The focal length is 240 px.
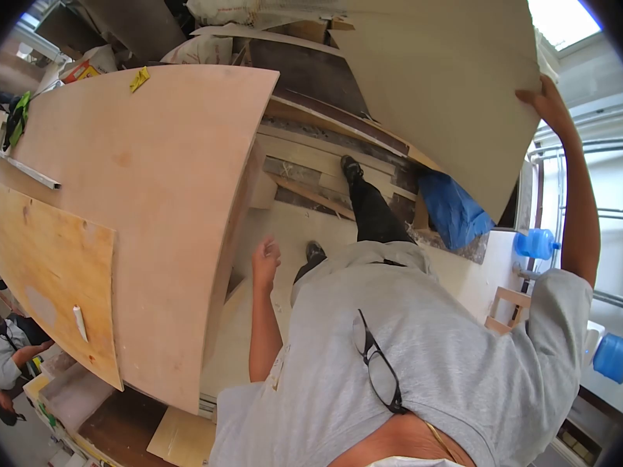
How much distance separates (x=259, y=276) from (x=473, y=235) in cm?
115.7

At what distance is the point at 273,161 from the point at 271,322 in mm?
1123

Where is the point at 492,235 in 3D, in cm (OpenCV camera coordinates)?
(144.1, -0.3, 149.3)

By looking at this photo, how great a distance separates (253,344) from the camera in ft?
1.523

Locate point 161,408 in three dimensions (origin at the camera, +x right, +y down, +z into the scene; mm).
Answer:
(-1217, 1403, 1247)

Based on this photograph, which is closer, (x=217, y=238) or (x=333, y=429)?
(x=333, y=429)

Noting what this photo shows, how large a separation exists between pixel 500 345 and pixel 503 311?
87.41 inches

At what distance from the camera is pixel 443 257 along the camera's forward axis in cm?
153.6

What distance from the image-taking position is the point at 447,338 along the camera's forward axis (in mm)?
205

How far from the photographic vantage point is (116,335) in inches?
23.85

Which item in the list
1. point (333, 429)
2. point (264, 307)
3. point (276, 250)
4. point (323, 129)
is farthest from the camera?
point (323, 129)

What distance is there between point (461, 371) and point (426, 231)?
1315 mm

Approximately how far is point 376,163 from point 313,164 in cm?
40.1

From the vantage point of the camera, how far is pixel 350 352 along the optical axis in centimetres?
22.9

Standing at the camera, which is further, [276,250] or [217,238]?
[276,250]

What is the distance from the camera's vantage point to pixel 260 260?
607 mm

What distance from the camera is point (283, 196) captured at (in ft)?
4.657

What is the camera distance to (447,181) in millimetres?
1197

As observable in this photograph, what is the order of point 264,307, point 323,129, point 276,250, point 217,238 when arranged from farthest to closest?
point 323,129 > point 276,250 > point 217,238 > point 264,307

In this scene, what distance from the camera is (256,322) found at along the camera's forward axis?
49.9 cm

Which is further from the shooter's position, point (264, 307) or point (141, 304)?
point (141, 304)

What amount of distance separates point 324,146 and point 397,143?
448 millimetres

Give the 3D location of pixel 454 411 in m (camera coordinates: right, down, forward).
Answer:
(0.114, 0.137, 0.121)
